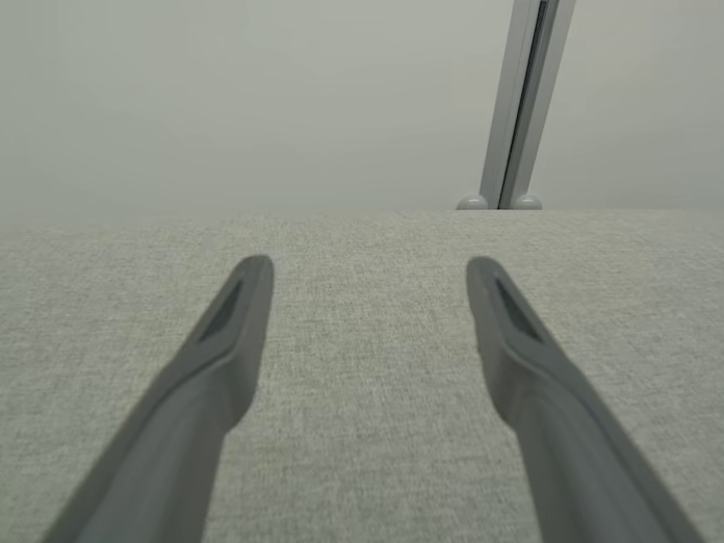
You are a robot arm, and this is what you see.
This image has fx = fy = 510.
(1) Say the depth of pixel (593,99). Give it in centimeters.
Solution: 56.6 centimeters
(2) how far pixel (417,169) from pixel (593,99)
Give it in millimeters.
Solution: 219 millimeters
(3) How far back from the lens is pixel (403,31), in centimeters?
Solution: 50.5 centimeters
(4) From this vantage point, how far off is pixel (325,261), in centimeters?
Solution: 24.7 centimeters
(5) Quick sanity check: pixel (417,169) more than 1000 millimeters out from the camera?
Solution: no
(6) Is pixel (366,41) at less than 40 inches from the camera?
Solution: yes
